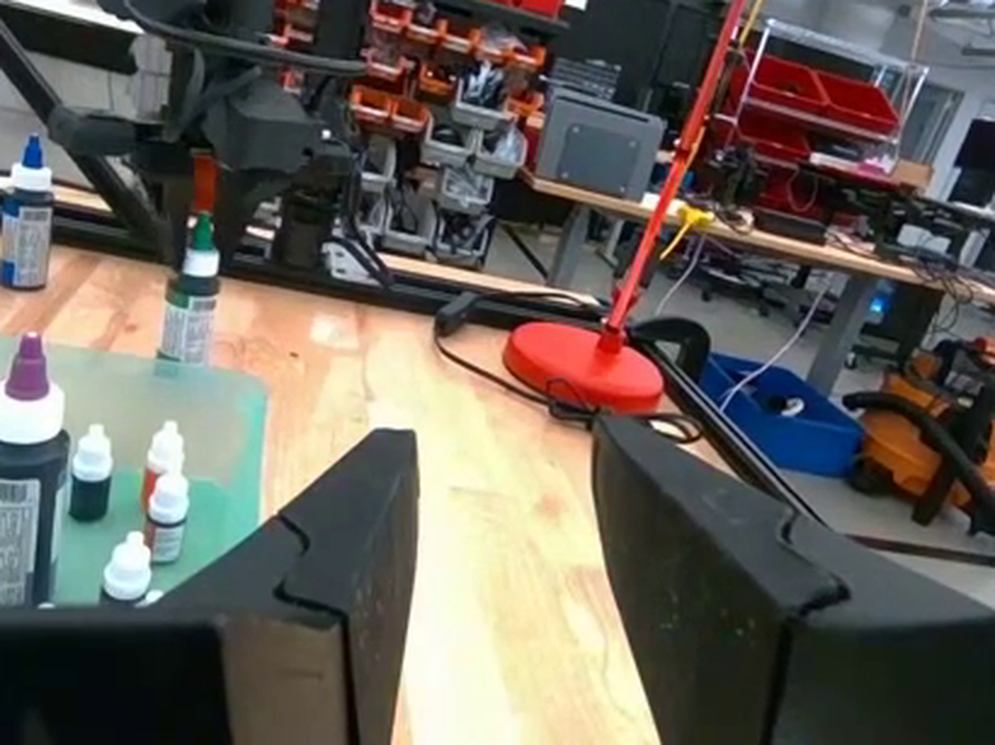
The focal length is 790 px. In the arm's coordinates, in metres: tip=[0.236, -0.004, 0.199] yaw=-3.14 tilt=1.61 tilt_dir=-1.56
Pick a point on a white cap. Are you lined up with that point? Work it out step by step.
White cap: pixel (127, 573)
Spot straight below the gripper: below the image
Error right in the image: about -0.096 m
Error up in the image: about 0.166 m
Image right, in the arm's axes = (cos(yaw), sin(yaw)) = (cos(-3.14), sin(-3.14)) = (-1.000, -0.002)
Image up, in the arm's axes = (-sin(yaw), cos(yaw)) = (0.002, -1.000)
Move = error right * image right + error up * image up = -0.096 * (-1.000, -0.002) + 0.166 * (0.002, -1.000) = (0.096, -0.166) m
Target = tip + move = (0.236, -0.004) + (0.096, -0.166) = (0.332, -0.170) m
Distance to move = sqrt(0.096^2 + (-0.166)^2) = 0.192 m
Lined up (within 0.02 m)? 0.192 >= 0.02, so no
